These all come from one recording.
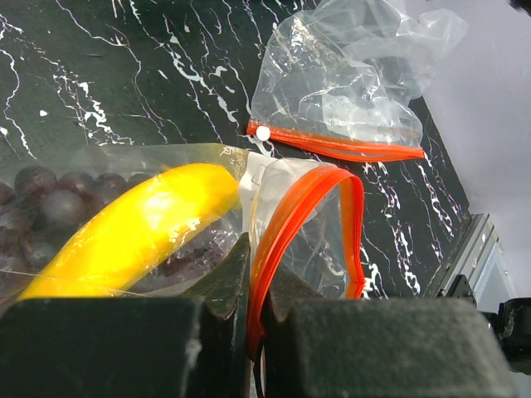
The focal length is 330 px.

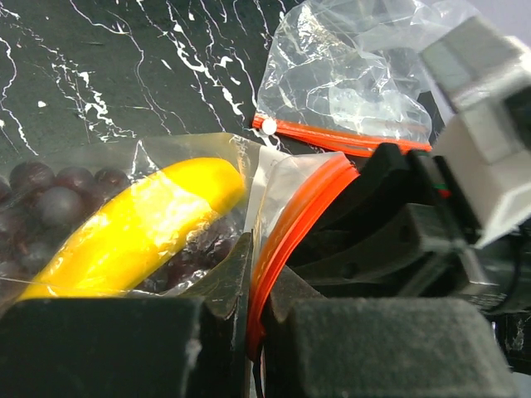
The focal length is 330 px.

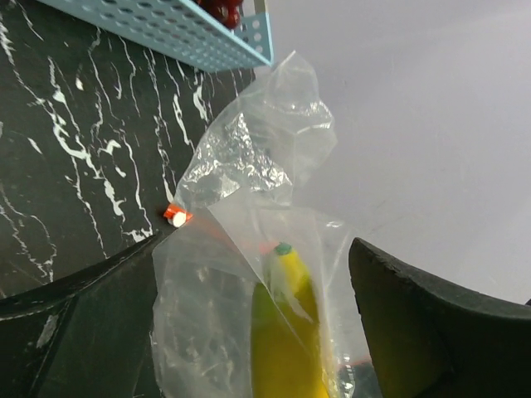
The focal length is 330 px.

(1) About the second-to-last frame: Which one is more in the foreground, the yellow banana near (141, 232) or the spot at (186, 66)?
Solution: The yellow banana near (141, 232), by the look of it.
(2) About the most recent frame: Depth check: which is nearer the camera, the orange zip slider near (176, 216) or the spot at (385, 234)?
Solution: The orange zip slider near (176, 216).
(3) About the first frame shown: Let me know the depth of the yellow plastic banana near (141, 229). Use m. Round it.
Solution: Roughly 0.17 meters from the viewpoint.
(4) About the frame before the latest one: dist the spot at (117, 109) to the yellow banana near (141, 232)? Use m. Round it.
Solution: Looks like 0.12 meters.
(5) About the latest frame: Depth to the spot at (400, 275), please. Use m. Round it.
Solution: 0.10 meters or so.
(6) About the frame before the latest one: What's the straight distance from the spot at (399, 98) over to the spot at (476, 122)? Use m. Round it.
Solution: Around 0.31 meters.
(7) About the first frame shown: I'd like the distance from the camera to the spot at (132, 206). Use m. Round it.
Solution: Somewhere near 0.17 meters.
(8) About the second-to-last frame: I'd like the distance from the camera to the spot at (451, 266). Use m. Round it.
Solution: Roughly 0.13 meters.
